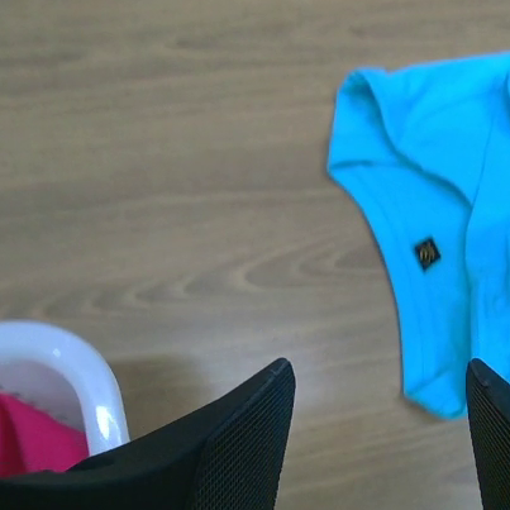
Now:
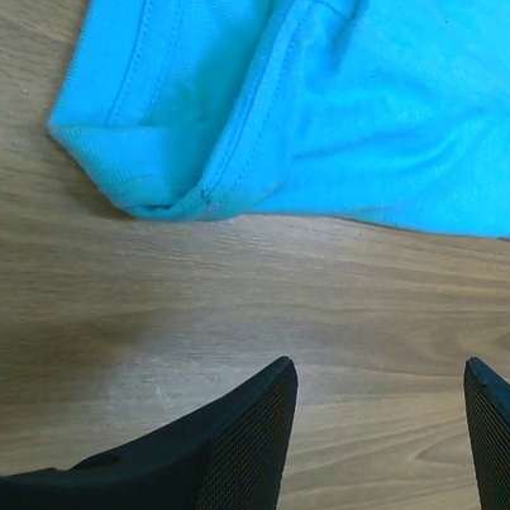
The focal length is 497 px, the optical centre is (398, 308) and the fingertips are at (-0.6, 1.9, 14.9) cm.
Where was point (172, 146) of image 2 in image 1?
[452, 378]
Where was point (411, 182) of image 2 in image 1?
out of view
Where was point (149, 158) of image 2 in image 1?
[446, 390]
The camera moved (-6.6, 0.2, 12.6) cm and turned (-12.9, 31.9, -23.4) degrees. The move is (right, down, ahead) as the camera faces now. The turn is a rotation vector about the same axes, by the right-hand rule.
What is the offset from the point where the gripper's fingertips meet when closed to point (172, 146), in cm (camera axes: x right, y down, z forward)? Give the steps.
Match in image 1: (452, 378)
Lens distortion: small
Without the rotation = (452, 378) rotated by (12.9, -31.9, 23.4) degrees = (154, 223)
Disparity in y = 223 − 146 = 77 px
Pixels from centre = 223 − 308 = -85 px
Depth = (focal length × move down − pixels from centre × move ahead) ÷ disparity = (497 × 0.2 − (-85) × 12.6) ÷ 77 = (99.4 − (-1071)) ÷ 77 = 1170.4 ÷ 77 = 15.2 cm
Right of the camera = (x − centre x) × depth ÷ focal length = (172 − 398) × 15.2 ÷ 497 = -6.9 cm
Down from the camera = (y − centre y) × depth ÷ focal length = (146 − 308) × 15.2 ÷ 497 = -5.0 cm
From the fingertips = (right, down, depth) − fingertips = (-6.9, -5.0, 15.2) − (-0.6, 1.9, 14.9) = (-6.3, -6.9, 0.3) cm
If I closed now, would that point be between the fingertips? no
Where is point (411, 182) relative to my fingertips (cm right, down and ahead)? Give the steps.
Match in image 1: out of view, so can't triangulate
Depth by eye ≈ 21.2 cm
Right of the camera = (x − centre x) × depth ÷ focal length = (411 − 398) × 21.2 ÷ 497 = 0.6 cm
Down from the camera = (y − centre y) × depth ÷ focal length = (182 − 308) × 21.2 ÷ 497 = -5.4 cm
From the fingertips = (right, down, depth) − fingertips = (0.6, -5.4, 21.2) − (-0.6, 1.9, 14.9) = (1.2, -7.3, 6.3) cm
If I closed now, would that point be between the fingertips? no
